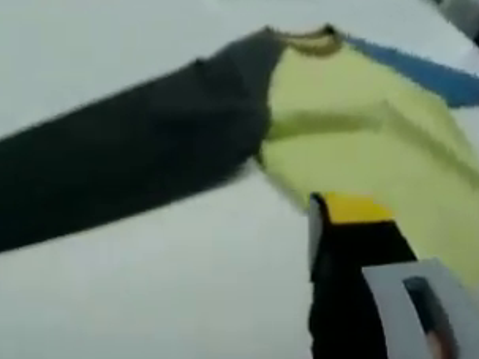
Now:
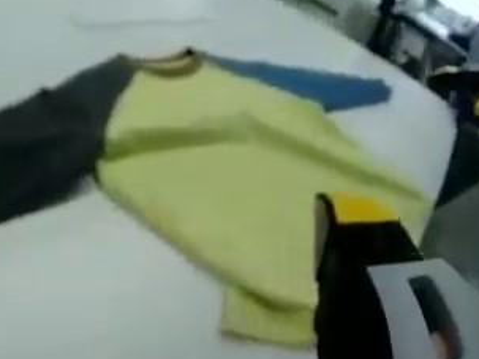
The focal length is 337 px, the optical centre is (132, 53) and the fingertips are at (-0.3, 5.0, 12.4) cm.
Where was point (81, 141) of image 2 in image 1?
[244, 118]
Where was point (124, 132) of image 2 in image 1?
[286, 112]
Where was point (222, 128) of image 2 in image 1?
[367, 116]
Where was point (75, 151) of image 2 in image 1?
[240, 128]
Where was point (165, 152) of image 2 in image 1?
[319, 137]
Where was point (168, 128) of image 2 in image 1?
[323, 112]
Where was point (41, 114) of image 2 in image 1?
[198, 88]
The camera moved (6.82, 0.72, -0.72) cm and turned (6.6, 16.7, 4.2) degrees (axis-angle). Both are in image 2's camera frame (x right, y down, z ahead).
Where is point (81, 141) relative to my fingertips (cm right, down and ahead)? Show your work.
Match in image 1: (244, 118)
Lens distortion: too large to triangulate
Depth ≈ 30.6 cm
Right of the camera ≈ -4.8 cm
Down from the camera ≈ 8.2 cm
Offset = (right, down, depth) − fingertips = (-4.8, 8.2, 30.6) − (-0.3, 5.0, 12.4) = (-4.5, 3.2, 18.2) cm
Between the fingers? no
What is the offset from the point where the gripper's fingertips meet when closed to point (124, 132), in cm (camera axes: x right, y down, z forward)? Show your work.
Match in image 1: (286, 112)
Lens distortion: too large to triangulate
Depth ≈ 31.3 cm
Right of the camera = (x − centre x) × depth ÷ focal length = (124 − 132) × 31.3 ÷ 337 = -0.7 cm
Down from the camera = (y − centre y) × depth ÷ focal length = (132 − 53) × 31.3 ÷ 337 = 7.3 cm
Offset = (right, down, depth) − fingertips = (-0.7, 7.3, 31.3) − (-0.3, 5.0, 12.4) = (-0.4, 2.3, 18.9) cm
Between the fingers? no
